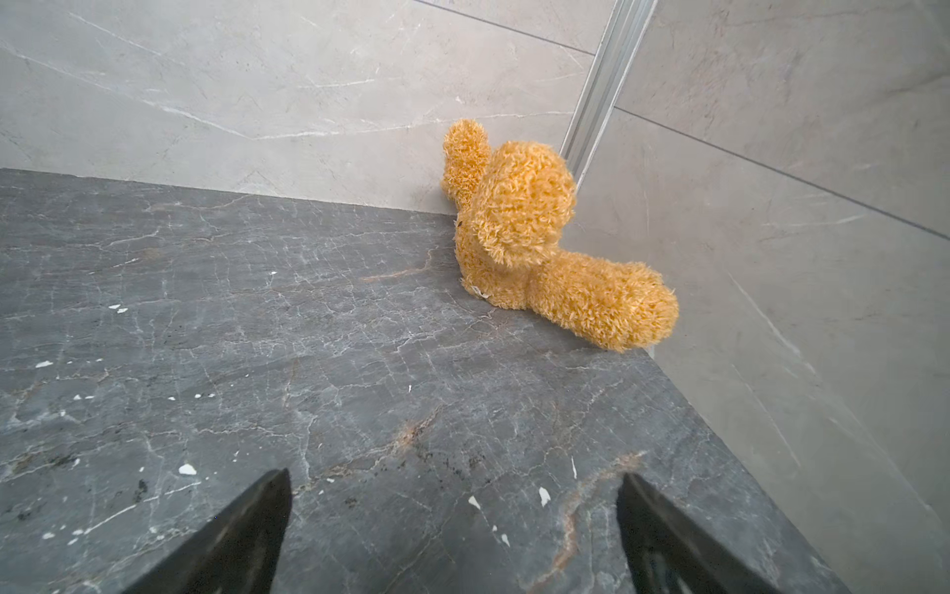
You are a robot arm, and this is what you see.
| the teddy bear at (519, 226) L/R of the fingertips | right |
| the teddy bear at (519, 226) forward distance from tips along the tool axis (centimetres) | 14.2 |
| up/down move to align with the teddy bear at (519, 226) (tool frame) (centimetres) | 3.2 up |
